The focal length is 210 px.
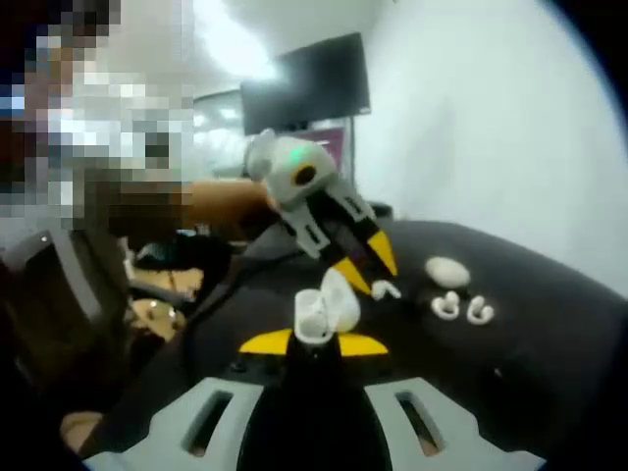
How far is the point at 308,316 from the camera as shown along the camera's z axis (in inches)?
4.59

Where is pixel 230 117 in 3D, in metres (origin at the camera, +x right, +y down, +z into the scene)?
(-1.085, -1.511, 2.177)

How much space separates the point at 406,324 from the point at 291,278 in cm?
14.3

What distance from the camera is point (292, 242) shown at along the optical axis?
406mm

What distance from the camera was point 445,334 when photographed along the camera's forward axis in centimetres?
12.7

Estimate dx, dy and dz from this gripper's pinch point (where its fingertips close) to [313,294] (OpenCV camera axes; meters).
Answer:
(-0.013, -0.014, 0.013)

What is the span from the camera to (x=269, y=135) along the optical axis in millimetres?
189

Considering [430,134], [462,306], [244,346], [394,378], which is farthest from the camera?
[430,134]

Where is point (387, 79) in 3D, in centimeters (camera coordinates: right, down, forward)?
(48.9, -106.6, 106.4)

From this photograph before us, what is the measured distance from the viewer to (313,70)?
621mm

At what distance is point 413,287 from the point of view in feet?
0.700

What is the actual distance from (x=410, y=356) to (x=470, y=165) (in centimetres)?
74.4

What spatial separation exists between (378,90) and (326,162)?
1538 mm

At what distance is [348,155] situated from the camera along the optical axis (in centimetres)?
219.6

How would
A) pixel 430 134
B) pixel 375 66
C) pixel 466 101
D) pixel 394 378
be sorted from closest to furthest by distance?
1. pixel 394 378
2. pixel 466 101
3. pixel 430 134
4. pixel 375 66

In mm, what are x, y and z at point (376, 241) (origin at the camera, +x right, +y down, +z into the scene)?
(61, 6, 204)

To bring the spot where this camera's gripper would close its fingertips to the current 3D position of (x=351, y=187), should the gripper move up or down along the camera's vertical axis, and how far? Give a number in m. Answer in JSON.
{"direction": "up", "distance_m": 0.109}

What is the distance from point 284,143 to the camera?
0.182 metres

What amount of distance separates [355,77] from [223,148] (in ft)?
7.309

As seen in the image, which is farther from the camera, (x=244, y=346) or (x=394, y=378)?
(x=244, y=346)

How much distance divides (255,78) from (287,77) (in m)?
0.210

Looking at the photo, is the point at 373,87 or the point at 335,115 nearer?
the point at 335,115

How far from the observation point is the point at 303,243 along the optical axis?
22.1 cm

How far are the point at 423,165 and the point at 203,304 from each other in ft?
3.436

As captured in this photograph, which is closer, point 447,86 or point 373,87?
point 447,86

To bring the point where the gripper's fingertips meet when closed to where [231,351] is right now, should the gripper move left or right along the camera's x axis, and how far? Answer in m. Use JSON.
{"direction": "left", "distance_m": 0.069}

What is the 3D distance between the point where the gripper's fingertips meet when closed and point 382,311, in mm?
66
